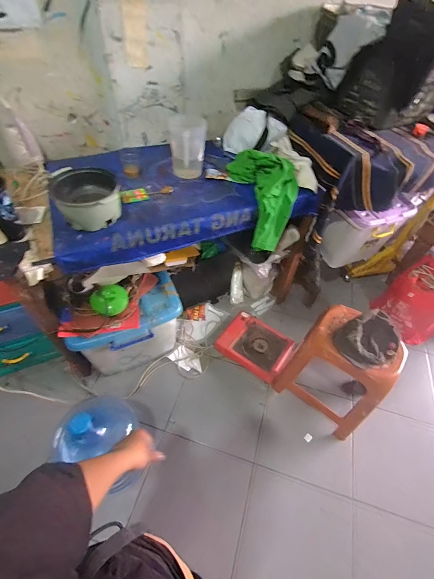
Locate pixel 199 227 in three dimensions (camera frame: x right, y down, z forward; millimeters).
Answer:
(-62, -216, 986)

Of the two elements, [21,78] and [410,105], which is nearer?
[21,78]

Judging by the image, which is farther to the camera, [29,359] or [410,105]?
[29,359]

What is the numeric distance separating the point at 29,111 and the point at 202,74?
69.8 centimetres

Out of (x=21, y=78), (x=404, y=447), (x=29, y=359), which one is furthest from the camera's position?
(x=404, y=447)

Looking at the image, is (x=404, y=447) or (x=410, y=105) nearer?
(x=410, y=105)

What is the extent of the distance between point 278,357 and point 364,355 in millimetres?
496

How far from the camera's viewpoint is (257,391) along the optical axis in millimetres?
1358

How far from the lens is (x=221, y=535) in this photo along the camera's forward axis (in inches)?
40.54

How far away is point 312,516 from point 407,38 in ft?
5.88

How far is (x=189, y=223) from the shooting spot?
963mm

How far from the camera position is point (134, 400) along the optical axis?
130.5 cm

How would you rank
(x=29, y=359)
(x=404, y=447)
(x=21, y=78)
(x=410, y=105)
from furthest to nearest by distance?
(x=404, y=447), (x=29, y=359), (x=410, y=105), (x=21, y=78)

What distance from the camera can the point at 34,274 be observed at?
82.0cm

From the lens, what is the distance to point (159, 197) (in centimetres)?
103.1

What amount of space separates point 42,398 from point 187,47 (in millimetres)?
1639

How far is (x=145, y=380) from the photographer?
137.0 cm

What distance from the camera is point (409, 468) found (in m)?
1.41

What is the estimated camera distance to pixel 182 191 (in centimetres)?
107.5

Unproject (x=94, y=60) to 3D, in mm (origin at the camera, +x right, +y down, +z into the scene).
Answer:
(-437, -818, 1008)

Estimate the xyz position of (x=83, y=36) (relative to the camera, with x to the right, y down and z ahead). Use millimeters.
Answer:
(-460, -870, 970)

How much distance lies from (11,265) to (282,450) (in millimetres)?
1229

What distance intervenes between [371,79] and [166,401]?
159.3cm
